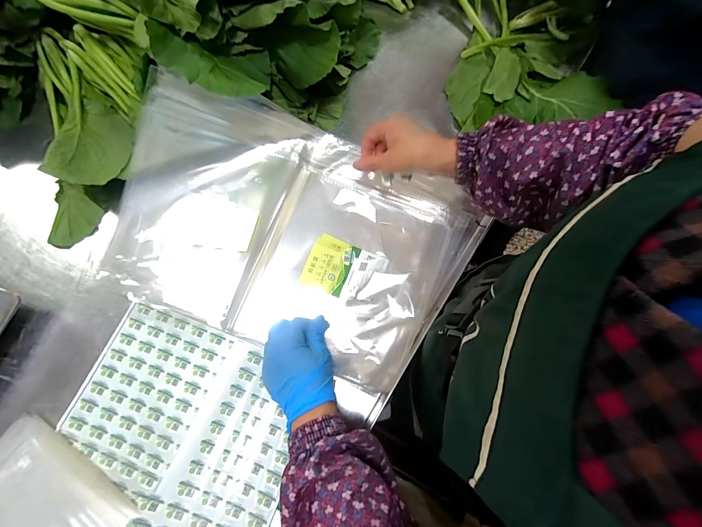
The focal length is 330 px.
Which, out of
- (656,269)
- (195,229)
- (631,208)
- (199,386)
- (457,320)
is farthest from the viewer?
(195,229)

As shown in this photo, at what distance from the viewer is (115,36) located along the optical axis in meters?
0.479

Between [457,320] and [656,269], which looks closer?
[656,269]

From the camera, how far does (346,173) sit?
1.630 ft

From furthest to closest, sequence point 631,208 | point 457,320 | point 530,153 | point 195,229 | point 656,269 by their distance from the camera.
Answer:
1. point 195,229
2. point 530,153
3. point 457,320
4. point 631,208
5. point 656,269

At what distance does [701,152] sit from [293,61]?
439mm

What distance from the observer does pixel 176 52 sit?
0.401 metres

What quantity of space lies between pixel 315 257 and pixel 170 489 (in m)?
0.305

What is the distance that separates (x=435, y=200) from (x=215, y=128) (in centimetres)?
32.4

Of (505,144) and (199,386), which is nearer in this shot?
(505,144)

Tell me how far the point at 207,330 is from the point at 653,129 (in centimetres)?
51.9

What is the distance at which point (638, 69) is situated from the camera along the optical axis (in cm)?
49.4

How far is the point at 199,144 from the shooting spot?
43.9 cm

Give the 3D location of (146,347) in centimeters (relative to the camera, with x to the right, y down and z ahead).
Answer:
(-26.3, 10.8, 42.3)

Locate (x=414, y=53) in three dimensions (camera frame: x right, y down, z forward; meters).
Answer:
(0.112, -0.371, 0.581)

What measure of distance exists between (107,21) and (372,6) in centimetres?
43.7

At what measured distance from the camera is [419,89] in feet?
1.852

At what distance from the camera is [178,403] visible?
398 mm

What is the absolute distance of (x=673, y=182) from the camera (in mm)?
172

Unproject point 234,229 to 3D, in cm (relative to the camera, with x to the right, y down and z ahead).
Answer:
(-15.7, -4.5, 44.1)

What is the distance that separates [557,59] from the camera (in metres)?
0.591

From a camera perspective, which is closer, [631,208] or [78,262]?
[631,208]

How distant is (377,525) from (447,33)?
735 mm
